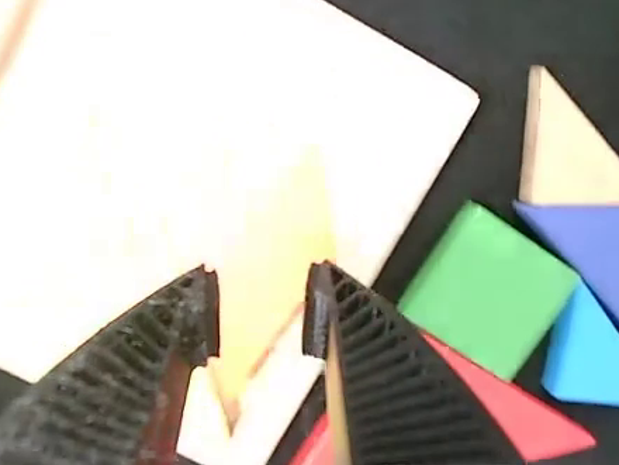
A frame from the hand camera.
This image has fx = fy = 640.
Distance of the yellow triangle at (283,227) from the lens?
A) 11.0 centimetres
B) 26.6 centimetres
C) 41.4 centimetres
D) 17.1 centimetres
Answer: D)
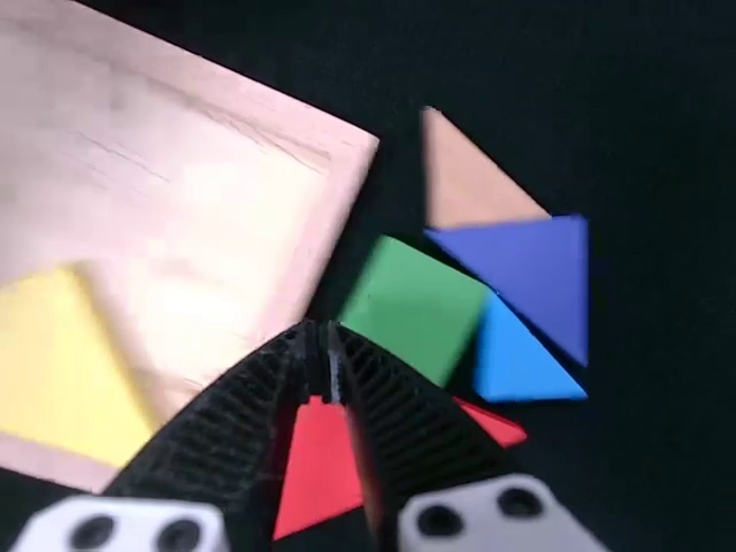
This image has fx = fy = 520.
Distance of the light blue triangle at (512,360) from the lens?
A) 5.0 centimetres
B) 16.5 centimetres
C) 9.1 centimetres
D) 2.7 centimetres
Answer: B)
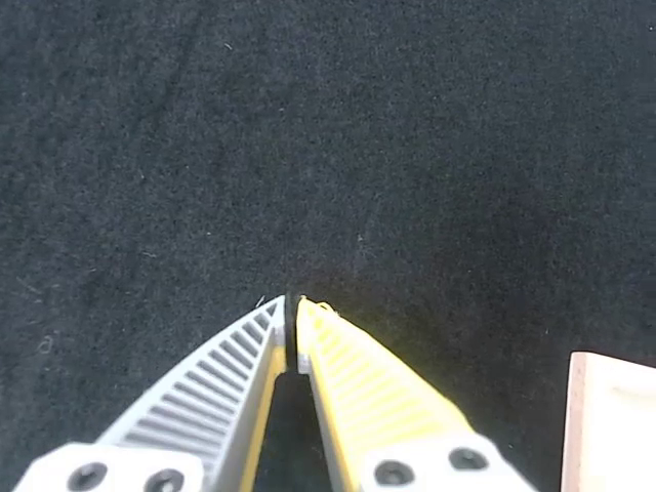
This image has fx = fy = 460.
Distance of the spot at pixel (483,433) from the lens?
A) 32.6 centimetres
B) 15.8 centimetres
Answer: B)
